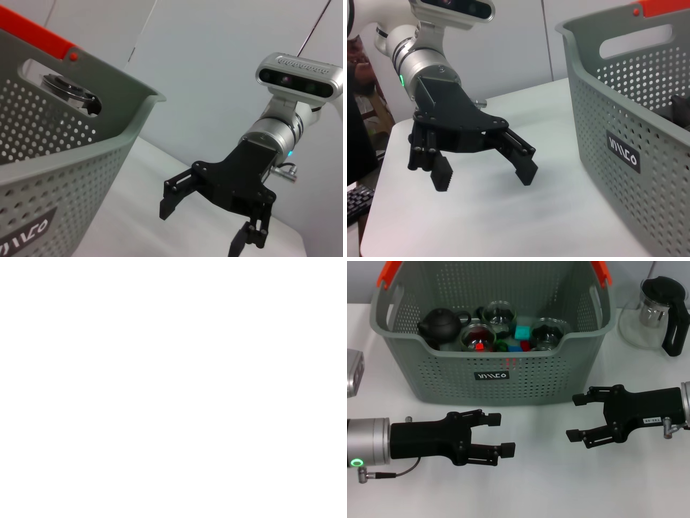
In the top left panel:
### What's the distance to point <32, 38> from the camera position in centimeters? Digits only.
37.0

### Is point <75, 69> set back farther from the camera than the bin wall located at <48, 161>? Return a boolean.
True

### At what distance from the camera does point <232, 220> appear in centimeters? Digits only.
64.7

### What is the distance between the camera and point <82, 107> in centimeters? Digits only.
51.9

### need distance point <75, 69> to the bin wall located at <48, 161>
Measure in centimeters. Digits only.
22.0

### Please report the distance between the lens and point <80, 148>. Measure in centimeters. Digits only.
19.7

